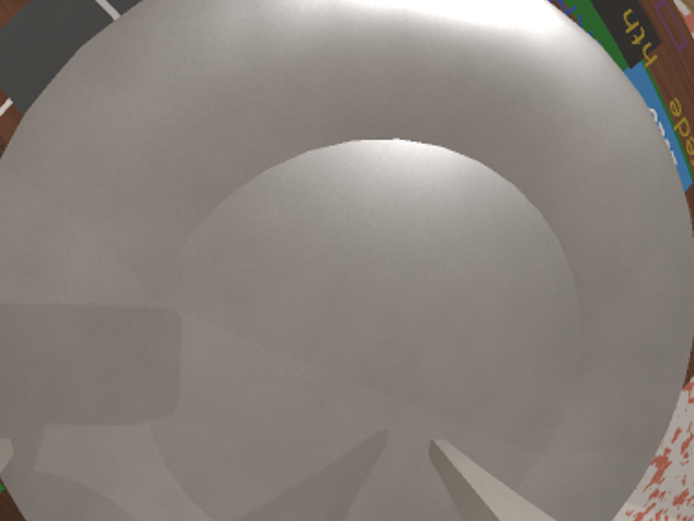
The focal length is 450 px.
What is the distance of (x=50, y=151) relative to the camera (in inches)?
3.27

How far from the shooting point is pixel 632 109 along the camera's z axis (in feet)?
0.36

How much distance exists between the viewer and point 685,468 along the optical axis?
0.16 metres

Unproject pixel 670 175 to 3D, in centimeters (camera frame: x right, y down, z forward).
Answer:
(9.9, -2.8, 11.4)

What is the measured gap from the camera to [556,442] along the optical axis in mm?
131

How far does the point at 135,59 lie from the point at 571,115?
10.6 cm

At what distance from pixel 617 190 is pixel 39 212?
14.8cm

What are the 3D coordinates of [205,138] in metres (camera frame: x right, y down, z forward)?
(-0.030, -0.027, 0.094)

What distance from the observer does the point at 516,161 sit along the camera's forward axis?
11.2 centimetres

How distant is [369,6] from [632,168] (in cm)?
8.3

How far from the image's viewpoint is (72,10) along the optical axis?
90 millimetres

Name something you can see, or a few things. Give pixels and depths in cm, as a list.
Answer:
- plate (324, 295): 10.9 cm

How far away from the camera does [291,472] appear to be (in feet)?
0.38

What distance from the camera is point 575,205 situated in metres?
0.12
